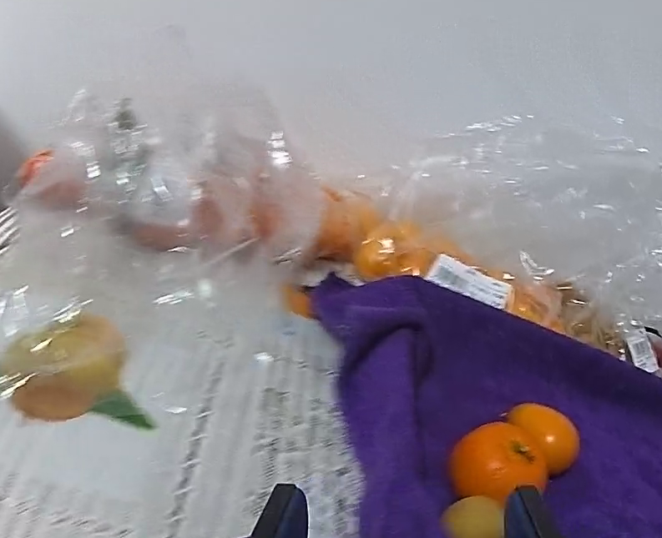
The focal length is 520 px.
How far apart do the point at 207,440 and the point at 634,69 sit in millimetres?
444

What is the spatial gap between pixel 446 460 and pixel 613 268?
0.856 ft

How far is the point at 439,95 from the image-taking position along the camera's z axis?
40.3cm

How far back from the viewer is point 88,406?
0.188 meters

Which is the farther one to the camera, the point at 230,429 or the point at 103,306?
the point at 103,306

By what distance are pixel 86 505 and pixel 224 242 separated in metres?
0.159

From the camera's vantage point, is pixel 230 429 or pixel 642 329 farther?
pixel 642 329

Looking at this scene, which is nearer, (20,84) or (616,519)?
(616,519)

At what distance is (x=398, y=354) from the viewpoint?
0.230 metres

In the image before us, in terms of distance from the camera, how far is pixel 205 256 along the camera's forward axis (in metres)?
0.273

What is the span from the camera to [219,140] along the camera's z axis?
0.287m

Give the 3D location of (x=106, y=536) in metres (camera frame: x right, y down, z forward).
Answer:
(-0.078, 0.084, 0.143)

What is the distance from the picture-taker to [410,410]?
0.197 metres

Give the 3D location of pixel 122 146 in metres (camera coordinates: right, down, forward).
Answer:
(-0.115, -0.070, 0.261)

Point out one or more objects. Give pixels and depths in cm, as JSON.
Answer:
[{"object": "yellow-green fruit", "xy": [475, 527], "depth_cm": 16.3}, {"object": "purple towel", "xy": [624, 423], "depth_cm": 30.1}]

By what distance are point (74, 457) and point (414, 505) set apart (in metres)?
0.126

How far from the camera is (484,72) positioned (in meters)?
0.393

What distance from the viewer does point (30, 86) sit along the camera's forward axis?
0.402 meters
